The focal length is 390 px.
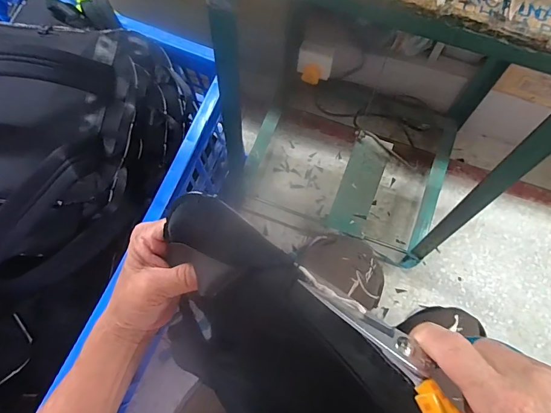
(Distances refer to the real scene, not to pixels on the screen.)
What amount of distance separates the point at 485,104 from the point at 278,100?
601 mm

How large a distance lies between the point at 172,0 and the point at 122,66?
2.293 ft

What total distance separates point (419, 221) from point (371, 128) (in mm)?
312

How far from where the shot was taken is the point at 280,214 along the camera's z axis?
1089 millimetres

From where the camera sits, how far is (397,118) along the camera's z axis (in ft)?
3.71

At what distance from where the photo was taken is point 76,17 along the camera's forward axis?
73.3 cm

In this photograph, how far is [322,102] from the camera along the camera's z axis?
45.18 inches

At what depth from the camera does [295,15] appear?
3.049 feet

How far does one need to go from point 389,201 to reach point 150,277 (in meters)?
0.90

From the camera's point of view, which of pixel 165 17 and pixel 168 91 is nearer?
pixel 168 91

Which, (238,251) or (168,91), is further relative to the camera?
(168,91)

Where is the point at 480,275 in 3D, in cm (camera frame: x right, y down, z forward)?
(53.3, 18.0, 100.9)

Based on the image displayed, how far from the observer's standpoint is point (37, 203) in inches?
20.06

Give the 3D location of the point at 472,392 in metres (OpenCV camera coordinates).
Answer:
(0.095, 0.089, 0.186)

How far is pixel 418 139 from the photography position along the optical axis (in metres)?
1.11

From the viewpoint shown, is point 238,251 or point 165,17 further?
point 165,17

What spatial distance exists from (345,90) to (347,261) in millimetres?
732

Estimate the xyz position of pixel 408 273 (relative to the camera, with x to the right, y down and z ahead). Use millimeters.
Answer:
(350, 177, 1017)

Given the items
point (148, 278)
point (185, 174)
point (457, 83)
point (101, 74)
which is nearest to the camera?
point (148, 278)

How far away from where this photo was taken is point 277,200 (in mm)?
1099

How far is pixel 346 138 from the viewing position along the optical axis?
112.1 cm

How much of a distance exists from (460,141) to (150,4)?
3.357ft

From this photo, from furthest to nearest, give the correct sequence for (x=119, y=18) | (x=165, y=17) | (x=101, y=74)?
(x=165, y=17)
(x=119, y=18)
(x=101, y=74)
